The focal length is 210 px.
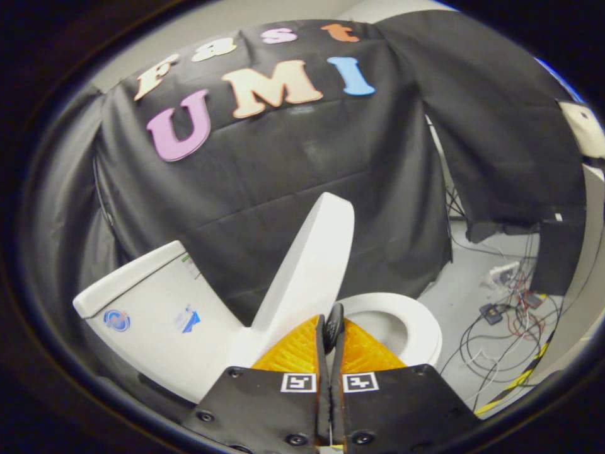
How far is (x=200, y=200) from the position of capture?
685 mm

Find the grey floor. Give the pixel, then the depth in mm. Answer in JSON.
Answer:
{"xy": [466, 297], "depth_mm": 527}

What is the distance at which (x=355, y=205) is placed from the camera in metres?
0.730

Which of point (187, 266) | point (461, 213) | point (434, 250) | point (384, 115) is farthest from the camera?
point (461, 213)

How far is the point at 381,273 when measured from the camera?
804mm

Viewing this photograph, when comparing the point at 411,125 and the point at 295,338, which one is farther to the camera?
the point at 411,125

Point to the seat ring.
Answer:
[421,325]

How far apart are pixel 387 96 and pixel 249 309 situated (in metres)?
1.176

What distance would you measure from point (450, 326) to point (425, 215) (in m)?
0.538

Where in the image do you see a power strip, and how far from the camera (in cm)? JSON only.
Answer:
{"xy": [503, 272], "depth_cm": 49.9}

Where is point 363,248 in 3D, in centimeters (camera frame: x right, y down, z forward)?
(23.8, 9.4, 77.3)

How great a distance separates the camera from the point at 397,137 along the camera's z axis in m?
0.684

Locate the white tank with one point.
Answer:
(157, 309)

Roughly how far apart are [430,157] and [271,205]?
70.2 cm

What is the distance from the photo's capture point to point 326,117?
637 mm

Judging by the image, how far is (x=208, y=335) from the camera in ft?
1.398

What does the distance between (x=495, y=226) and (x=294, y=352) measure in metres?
1.263

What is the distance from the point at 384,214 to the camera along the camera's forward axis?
754mm

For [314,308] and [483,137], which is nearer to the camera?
[314,308]

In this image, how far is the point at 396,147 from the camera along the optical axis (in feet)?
2.285

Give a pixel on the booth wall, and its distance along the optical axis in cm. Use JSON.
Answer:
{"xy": [302, 169], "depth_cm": 67.9}

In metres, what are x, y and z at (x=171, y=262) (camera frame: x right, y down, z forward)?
(-0.336, 0.097, 0.442)
